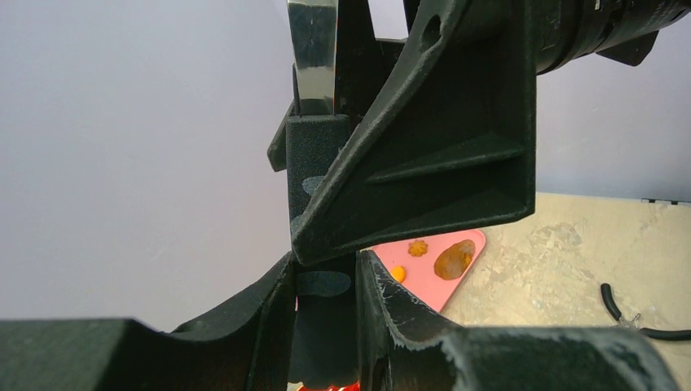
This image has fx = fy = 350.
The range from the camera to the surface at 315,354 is 5.3 inches.
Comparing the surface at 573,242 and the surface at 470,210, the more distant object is the surface at 573,242.
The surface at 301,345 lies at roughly 5.2 inches from the camera.
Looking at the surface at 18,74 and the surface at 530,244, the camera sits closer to the surface at 18,74.
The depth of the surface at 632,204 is 24.5 inches.
